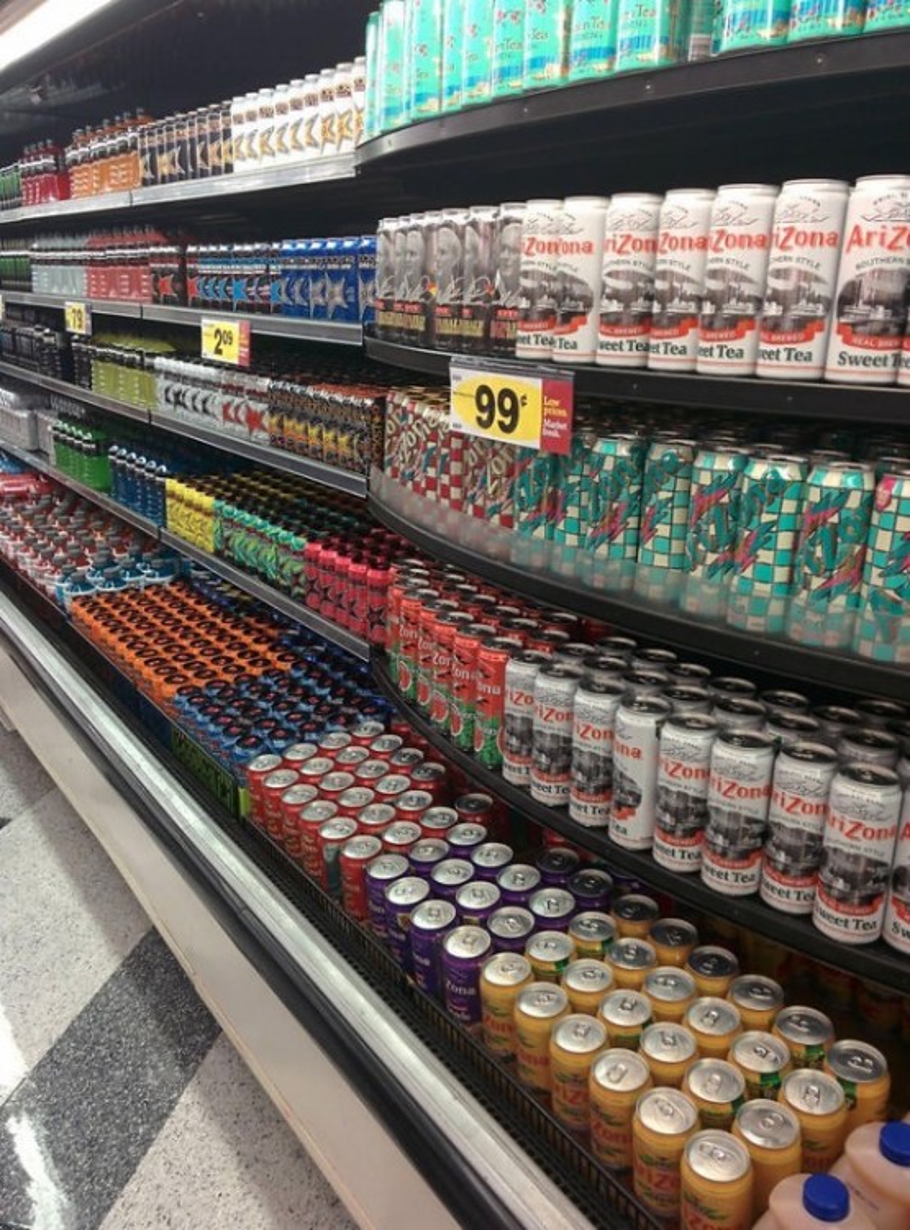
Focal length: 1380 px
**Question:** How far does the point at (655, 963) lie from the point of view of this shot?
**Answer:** 5.8 ft

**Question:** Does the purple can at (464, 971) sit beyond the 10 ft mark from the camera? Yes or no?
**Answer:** no

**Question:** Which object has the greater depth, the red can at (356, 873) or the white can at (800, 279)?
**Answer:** the red can

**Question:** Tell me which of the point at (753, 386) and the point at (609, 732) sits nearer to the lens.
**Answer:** the point at (753, 386)

